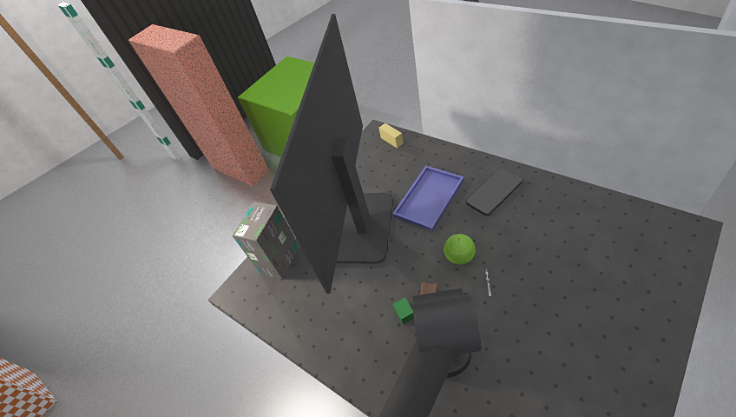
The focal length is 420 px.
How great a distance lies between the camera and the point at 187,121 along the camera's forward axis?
7.501 feet

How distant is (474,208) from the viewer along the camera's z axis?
1047 mm

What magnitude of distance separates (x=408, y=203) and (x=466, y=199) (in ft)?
0.49

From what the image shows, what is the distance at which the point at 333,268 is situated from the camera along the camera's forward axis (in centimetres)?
86.0

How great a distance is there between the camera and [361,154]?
4.131 ft

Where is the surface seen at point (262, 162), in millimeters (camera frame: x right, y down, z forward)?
(-616, -271, 2444)

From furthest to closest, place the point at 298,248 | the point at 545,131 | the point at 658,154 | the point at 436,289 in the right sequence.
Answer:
the point at 545,131, the point at 658,154, the point at 298,248, the point at 436,289

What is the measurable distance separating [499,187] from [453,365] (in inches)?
19.00

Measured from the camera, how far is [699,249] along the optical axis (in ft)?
2.88

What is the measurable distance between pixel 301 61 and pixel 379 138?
139.9 cm

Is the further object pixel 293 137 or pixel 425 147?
pixel 425 147

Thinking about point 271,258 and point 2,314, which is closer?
point 271,258

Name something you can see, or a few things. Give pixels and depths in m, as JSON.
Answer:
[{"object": "phone", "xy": [494, 191], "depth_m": 1.066}, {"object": "block", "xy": [391, 135], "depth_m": 1.229}, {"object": "box", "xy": [266, 239], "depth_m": 0.937}]

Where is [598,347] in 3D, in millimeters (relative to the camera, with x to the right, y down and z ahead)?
(437, 263, 795)

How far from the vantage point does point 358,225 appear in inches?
40.60

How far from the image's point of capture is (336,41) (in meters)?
0.91

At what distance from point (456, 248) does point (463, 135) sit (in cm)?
79.0

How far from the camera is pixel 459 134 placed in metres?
1.60
